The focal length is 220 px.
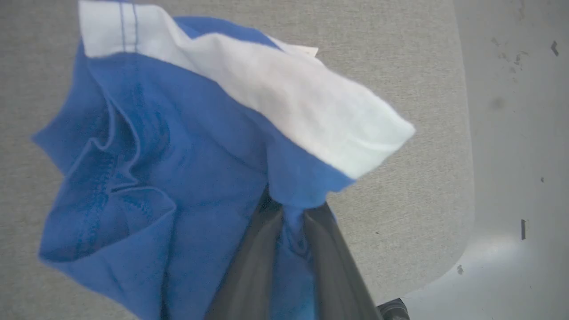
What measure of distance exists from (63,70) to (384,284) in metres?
0.285

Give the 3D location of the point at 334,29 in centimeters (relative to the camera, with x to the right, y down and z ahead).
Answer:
(3.8, -9.9, 16.8)

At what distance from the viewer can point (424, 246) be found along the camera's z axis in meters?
0.202

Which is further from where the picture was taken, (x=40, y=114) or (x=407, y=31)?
(x=407, y=31)

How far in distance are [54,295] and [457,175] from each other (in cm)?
33.0

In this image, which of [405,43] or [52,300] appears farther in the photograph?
[405,43]

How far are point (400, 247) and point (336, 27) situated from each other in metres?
0.194

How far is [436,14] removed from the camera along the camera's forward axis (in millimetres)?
195

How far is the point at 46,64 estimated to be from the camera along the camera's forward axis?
0.409 ft

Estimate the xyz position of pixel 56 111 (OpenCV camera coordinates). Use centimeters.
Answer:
(-13.9, -2.9, 12.6)

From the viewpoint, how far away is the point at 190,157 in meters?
0.128

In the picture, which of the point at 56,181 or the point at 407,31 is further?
the point at 407,31

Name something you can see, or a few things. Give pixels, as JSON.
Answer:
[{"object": "garment", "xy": [147, 147]}]

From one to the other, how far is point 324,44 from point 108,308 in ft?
0.782

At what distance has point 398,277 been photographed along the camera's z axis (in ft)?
0.649

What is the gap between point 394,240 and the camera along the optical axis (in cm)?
19.4

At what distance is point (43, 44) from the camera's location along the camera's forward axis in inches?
4.89

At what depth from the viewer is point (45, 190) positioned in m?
0.126
